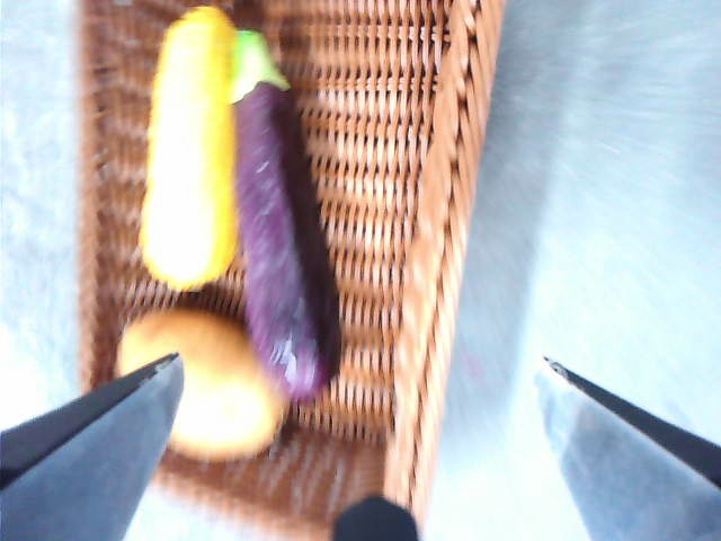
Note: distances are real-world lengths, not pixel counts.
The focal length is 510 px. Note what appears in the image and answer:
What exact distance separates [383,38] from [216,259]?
127 mm

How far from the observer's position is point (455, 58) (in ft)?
0.560

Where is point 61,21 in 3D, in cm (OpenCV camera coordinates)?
(-19.3, -15.4, 31.7)

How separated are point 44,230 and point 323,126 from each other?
0.757ft

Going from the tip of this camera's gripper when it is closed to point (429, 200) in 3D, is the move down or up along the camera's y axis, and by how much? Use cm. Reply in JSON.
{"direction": "up", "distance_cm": 5.1}

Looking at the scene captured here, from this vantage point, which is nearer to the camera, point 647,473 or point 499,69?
point 647,473

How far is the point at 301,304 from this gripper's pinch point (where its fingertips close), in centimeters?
9.6

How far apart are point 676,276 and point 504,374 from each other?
0.087 metres

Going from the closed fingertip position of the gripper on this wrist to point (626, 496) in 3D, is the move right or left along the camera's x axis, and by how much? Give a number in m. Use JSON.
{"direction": "right", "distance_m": 0.028}

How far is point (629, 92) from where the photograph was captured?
209 mm

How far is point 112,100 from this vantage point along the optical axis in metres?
0.238

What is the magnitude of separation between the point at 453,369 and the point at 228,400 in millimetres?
111

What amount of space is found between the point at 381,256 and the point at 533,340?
83mm

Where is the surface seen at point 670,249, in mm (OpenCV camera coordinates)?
(126, -8, 213)

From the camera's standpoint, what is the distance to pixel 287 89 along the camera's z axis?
23.2 centimetres

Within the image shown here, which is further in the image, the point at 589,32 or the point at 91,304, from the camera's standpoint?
the point at 91,304

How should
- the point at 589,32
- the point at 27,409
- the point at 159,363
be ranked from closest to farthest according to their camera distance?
the point at 159,363 < the point at 589,32 < the point at 27,409

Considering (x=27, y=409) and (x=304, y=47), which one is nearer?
(x=304, y=47)

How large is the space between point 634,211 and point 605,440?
0.160m

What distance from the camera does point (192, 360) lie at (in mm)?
243

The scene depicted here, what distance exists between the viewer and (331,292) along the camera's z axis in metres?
0.243

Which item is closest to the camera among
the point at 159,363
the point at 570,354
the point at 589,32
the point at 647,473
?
the point at 647,473

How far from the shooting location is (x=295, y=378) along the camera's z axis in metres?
0.229

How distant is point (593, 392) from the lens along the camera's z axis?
0.295 ft

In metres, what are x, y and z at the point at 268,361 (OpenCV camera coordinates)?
(-0.046, 0.042, 0.230)

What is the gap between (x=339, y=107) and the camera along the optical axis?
0.245 metres

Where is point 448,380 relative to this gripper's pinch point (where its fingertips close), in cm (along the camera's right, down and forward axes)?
(4.1, 3.1, 12.6)
